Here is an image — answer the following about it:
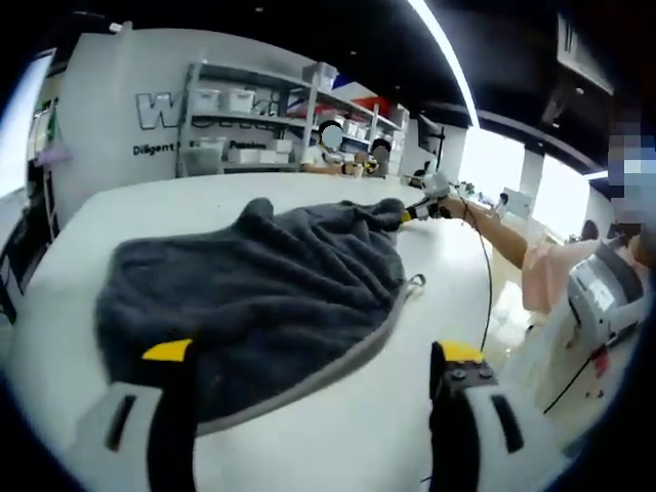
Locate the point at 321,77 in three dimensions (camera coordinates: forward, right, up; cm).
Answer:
(228.1, -1.5, 230.7)

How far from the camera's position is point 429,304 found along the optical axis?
0.26 m

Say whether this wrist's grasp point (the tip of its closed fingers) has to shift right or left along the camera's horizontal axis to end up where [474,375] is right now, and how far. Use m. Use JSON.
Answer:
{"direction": "right", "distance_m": 0.066}

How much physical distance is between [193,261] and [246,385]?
0.608ft

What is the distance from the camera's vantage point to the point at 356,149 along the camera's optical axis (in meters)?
3.86

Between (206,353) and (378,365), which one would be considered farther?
(378,365)

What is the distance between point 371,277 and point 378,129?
4.72 m

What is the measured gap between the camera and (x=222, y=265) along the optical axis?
25.4 centimetres

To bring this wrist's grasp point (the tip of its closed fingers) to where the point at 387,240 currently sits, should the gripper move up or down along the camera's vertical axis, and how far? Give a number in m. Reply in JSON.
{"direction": "up", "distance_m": 0.063}

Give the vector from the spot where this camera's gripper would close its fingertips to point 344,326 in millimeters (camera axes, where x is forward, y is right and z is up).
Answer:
(76, 24, -28)

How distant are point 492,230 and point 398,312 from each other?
1.293ft

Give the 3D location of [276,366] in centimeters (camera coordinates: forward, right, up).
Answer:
(14.9, -3.7, -9.5)

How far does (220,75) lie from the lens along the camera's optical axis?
66.65 inches

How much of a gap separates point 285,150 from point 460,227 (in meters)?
2.32

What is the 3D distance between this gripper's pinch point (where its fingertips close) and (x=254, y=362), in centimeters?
7.0

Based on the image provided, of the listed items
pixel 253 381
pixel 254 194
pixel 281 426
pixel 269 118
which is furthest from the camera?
pixel 269 118

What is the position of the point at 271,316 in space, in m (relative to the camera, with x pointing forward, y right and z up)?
(0.187, -0.047, -0.064)

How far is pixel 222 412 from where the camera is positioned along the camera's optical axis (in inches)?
4.08

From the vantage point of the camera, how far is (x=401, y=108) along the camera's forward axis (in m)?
4.06

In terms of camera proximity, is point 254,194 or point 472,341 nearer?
point 472,341

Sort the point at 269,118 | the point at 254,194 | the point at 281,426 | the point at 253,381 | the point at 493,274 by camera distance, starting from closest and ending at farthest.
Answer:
the point at 281,426 < the point at 253,381 < the point at 493,274 < the point at 254,194 < the point at 269,118

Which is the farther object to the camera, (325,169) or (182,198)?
(325,169)

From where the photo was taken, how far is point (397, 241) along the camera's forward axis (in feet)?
1.48

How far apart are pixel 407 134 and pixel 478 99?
2.44 m

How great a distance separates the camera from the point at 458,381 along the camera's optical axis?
6.0 centimetres

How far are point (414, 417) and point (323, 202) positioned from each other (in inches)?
24.38

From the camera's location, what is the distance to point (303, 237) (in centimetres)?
34.6
